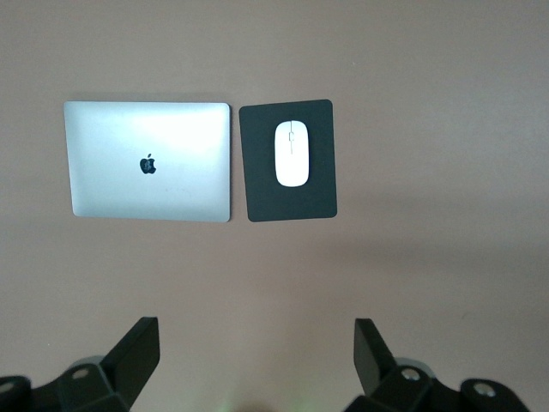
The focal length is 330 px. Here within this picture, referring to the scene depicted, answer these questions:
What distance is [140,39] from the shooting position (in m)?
0.576

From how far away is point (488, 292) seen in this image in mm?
617

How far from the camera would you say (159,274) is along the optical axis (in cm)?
64.9

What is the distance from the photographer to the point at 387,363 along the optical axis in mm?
115

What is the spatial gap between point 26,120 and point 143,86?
0.235 meters

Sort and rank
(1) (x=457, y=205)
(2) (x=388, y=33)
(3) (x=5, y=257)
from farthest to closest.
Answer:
(3) (x=5, y=257) > (1) (x=457, y=205) > (2) (x=388, y=33)

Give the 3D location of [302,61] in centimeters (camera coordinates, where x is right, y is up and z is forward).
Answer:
(4.3, 25.4, 56.7)

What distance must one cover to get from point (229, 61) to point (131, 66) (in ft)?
0.575

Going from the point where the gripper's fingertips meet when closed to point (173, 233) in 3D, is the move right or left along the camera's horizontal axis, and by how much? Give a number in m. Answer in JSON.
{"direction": "left", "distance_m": 0.187}

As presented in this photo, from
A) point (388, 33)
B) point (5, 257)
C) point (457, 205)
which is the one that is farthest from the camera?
point (5, 257)

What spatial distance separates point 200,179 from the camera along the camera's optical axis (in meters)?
0.603

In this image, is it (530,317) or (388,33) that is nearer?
(388,33)

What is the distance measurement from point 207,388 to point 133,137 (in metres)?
0.522

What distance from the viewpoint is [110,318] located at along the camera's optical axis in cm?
67.2

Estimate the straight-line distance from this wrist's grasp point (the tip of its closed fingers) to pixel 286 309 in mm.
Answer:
500

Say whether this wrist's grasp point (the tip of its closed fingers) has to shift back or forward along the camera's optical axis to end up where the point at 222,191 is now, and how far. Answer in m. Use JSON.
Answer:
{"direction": "forward", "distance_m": 0.441}

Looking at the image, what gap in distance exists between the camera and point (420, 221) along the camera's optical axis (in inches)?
23.71

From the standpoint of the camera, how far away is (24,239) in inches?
25.68

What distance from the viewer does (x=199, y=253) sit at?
2.090 ft

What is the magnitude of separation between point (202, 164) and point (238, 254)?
18.0 centimetres

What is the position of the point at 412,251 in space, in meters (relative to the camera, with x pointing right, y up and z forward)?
(0.249, -0.076, 0.612)

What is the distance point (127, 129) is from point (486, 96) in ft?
2.061

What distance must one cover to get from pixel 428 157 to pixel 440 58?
164 mm

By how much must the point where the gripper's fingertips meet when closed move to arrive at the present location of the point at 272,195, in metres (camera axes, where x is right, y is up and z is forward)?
(0.001, 0.089, 0.446)

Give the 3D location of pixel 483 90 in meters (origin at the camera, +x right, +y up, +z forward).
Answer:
(0.349, 0.202, 0.558)

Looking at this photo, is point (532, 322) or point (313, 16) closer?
point (313, 16)

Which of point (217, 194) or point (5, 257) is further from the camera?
point (5, 257)
